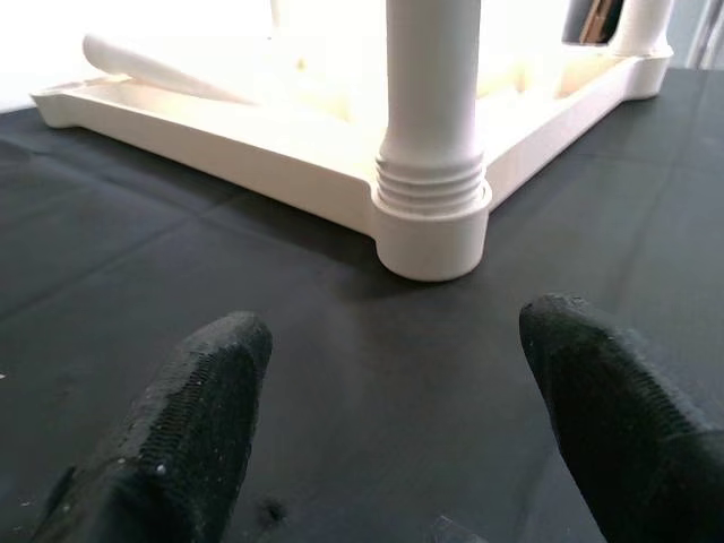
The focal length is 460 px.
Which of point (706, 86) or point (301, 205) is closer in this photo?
point (301, 205)

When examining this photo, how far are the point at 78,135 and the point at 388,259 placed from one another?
37.5 cm

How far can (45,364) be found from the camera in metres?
0.192

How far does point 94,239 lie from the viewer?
0.276 meters

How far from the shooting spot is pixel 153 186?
33.3 cm

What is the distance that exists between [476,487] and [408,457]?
0.023 m

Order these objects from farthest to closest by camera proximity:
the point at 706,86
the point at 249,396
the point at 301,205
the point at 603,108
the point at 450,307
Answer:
the point at 706,86, the point at 603,108, the point at 301,205, the point at 450,307, the point at 249,396

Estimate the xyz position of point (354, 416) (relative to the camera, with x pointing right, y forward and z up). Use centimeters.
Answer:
(-0.4, 16.7, -5.3)

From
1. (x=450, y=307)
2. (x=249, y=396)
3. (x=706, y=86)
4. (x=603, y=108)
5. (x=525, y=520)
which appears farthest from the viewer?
(x=706, y=86)

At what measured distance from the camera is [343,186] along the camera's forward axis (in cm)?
24.4

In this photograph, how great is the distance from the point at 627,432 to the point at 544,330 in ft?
0.083

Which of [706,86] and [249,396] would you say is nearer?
[249,396]

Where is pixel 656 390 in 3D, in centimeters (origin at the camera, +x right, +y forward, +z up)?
(4.0, 6.3, -1.6)

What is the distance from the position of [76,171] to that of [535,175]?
1.167 feet

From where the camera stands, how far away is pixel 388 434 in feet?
0.528

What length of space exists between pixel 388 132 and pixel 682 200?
0.217 m

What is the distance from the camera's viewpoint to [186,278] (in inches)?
9.51

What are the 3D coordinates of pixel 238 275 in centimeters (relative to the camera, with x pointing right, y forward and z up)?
(-6.7, 24.3, -0.2)

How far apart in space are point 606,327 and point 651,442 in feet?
0.063

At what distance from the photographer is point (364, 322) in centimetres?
20.8

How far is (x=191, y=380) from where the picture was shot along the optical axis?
0.226ft

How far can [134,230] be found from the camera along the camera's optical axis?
0.282 m

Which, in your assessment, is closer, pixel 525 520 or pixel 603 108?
pixel 525 520
